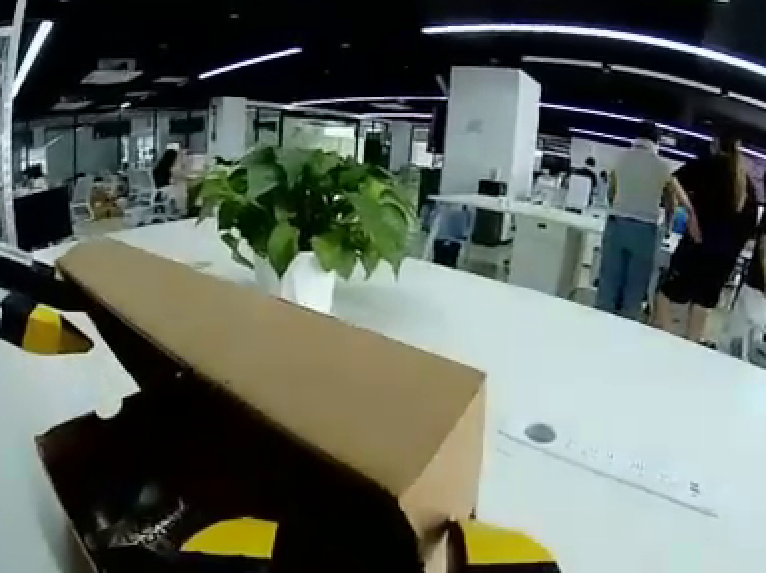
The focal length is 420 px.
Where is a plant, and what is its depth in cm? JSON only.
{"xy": [287, 203], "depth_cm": 60.7}
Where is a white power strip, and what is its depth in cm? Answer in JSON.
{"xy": [548, 438], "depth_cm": 44.7}
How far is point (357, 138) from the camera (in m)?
5.873
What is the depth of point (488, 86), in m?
4.724
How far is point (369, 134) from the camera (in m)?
5.803
